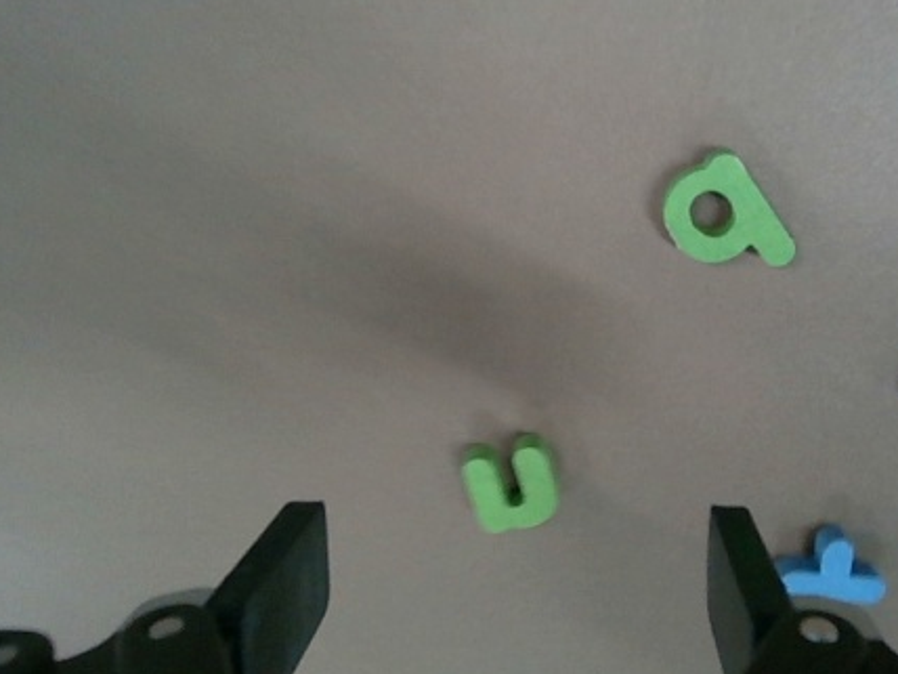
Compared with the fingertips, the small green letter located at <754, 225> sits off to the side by 5.6 centimeters right.
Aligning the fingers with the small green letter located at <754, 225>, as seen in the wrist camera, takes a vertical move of 6.6 centimeters up.
